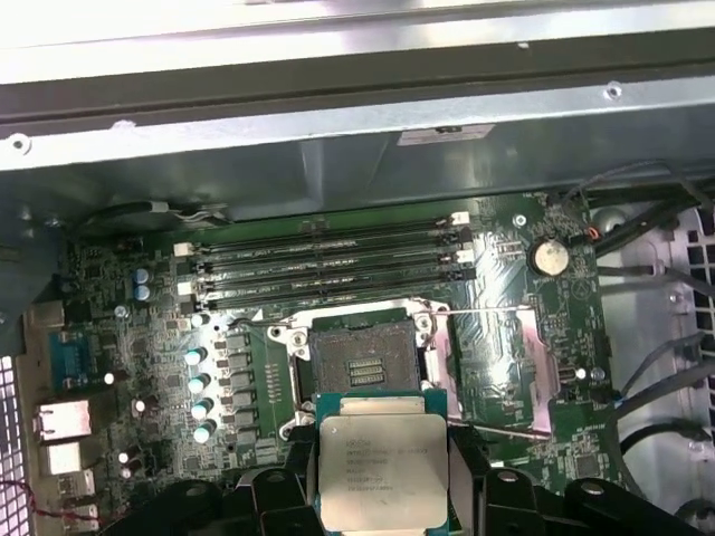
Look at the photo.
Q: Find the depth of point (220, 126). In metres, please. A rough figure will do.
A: 0.10 m
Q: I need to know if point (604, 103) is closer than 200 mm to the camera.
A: Yes
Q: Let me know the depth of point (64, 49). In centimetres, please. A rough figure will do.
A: 26 cm
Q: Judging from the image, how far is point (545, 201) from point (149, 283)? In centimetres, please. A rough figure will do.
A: 23 cm
